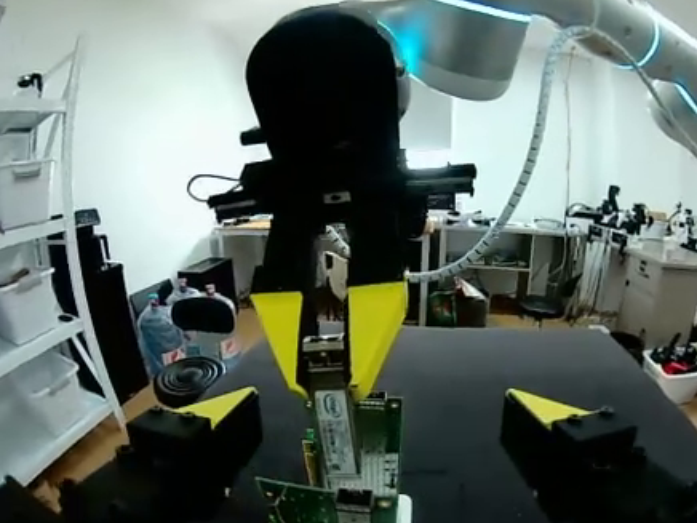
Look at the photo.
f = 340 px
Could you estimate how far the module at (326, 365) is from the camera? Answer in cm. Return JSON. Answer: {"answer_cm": 11.7}
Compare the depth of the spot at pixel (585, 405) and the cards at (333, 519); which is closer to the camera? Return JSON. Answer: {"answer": "cards at (333, 519)"}
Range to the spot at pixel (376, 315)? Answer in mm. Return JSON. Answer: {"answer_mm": 132}
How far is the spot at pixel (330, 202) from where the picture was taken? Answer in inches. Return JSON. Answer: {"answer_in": 6.5}
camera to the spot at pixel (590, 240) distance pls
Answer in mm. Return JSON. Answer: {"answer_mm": 1975}
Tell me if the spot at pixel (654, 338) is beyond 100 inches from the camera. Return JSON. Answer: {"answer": false}
